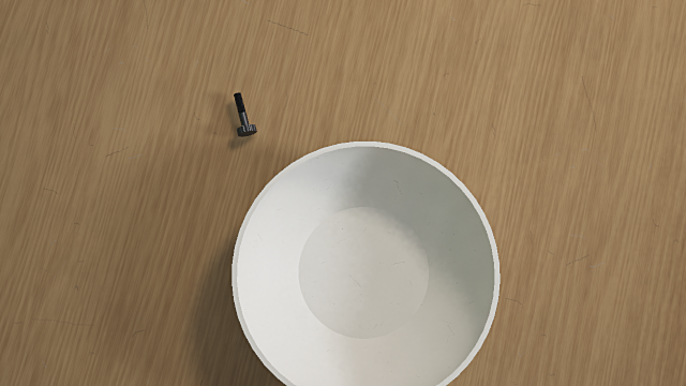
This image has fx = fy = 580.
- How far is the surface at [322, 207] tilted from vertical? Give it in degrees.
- Around 60°
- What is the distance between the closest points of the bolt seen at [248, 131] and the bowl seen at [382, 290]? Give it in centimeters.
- Around 4.2 centimetres
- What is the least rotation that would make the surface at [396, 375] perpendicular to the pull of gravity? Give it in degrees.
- Around 45°
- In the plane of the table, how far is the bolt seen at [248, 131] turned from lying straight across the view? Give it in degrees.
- Around 75°
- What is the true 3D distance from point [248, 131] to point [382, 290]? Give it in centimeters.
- Around 12.6 centimetres
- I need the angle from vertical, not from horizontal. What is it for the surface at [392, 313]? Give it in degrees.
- Around 90°
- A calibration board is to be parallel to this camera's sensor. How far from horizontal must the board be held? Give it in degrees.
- Around 7°
